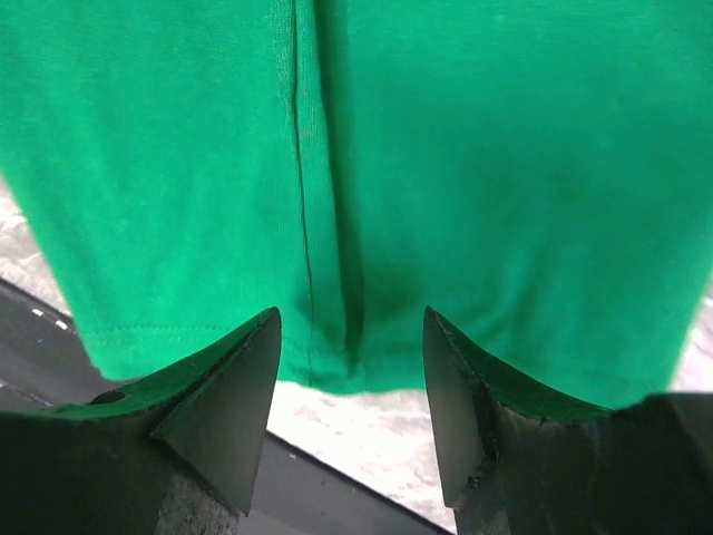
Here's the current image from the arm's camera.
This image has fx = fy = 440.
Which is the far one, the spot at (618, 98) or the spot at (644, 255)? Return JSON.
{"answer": "spot at (644, 255)"}
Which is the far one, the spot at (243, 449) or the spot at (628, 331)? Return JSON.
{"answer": "spot at (628, 331)"}
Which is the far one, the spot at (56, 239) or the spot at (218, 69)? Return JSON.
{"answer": "spot at (56, 239)"}
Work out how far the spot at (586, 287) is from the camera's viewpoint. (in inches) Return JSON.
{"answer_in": 5.9}
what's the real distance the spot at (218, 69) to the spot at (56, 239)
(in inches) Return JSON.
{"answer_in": 3.8}
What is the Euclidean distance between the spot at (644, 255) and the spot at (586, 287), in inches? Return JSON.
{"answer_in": 0.8}
